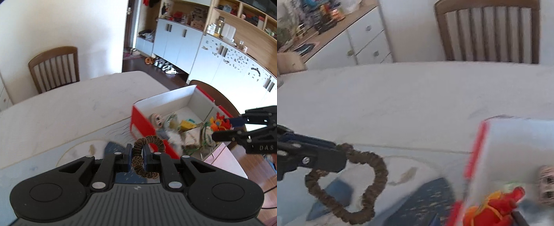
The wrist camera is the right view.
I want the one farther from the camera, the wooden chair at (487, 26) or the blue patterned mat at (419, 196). the wooden chair
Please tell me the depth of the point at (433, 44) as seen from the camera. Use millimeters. 1467 mm
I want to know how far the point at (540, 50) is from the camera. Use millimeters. 1271 mm
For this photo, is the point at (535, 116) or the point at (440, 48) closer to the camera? the point at (535, 116)
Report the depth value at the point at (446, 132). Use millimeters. 512 mm
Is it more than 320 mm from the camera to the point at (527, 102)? yes
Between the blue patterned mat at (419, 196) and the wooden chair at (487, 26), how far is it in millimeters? 1022 mm
